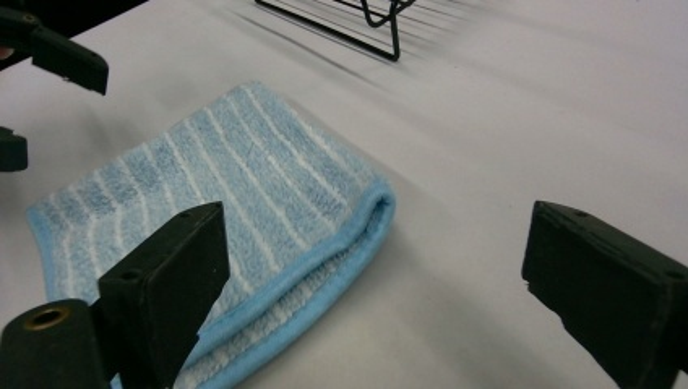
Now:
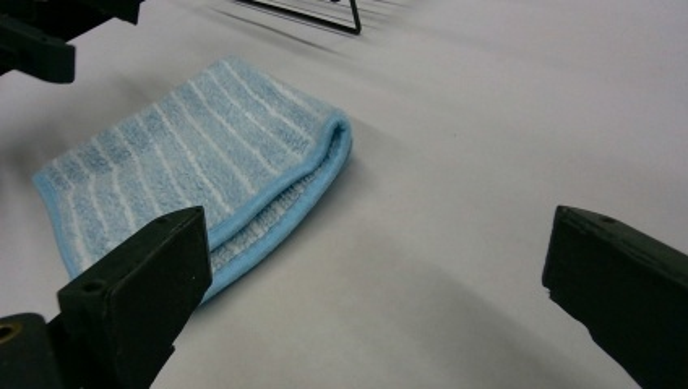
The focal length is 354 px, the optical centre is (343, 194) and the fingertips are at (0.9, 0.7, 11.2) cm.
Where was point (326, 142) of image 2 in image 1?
[366, 217]
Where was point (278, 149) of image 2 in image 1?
[306, 213]
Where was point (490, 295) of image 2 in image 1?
out of view
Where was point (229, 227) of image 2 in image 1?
[247, 312]
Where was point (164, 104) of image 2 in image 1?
[177, 135]
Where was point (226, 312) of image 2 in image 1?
out of view
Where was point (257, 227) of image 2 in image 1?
[279, 311]
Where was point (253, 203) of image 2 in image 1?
[277, 284]
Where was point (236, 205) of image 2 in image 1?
[256, 282]
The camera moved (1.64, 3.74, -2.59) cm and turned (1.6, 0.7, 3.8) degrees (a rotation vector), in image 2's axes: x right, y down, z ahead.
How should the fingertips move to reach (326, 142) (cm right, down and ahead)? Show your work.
In image 1: (366, 217)
Lens distortion: small
With the camera's turn undone = (366, 217) rotated by (-1.6, -0.7, -3.8) degrees = (364, 225)
Shift in y = 225 - 142 = 83 px
Pixels from centre = 225 - 194 = 31 px
Depth = (focal length * move down - pixels from centre * move ahead) / shift = (354 * 3.74 - 31 * (-2.59)) / 83 = (1323.96 - (-80.29)) / 83 = 1404.25 / 83 = 16.9 cm
Right of the camera = (x - centre x) * depth / focal length = (326 - 343) * 16.9 / 354 = -0.8 cm
Down from the camera = (y - centre y) * depth / focal length = (142 - 194) * 16.9 / 354 = -2.5 cm
Offset = (right, down, depth) - fingertips = (-0.8, -2.5, 16.9) - (0.9, 0.7, 11.2) = (-1.7, -3.2, 5.7) cm
Is that point where the fingertips would close? no
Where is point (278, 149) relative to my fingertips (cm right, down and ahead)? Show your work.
In image 1: (306, 213)
Lens distortion: small
With the camera's turn undone = (306, 213) rotated by (-1.6, -0.7, -3.8) degrees = (303, 226)
Shift in y = 226 - 149 = 77 px
Pixels from centre = 226 - 194 = 32 px
Depth = (focal length * move down - pixels from centre * move ahead) / shift = (354 * 3.74 - 32 * (-2.59)) / 77 = (1323.96 - (-82.88)) / 77 = 1406.84 / 77 = 18.3 cm
Right of the camera = (x - centre x) * depth / focal length = (278 - 343) * 18.3 / 354 = -3.4 cm
Down from the camera = (y - centre y) * depth / focal length = (149 - 194) * 18.3 / 354 = -2.3 cm
Offset = (right, down, depth) - fingertips = (-3.4, -2.3, 18.3) - (0.9, 0.7, 11.2) = (-4.3, -3.0, 7.1) cm
Is that point where the fingertips would close? no
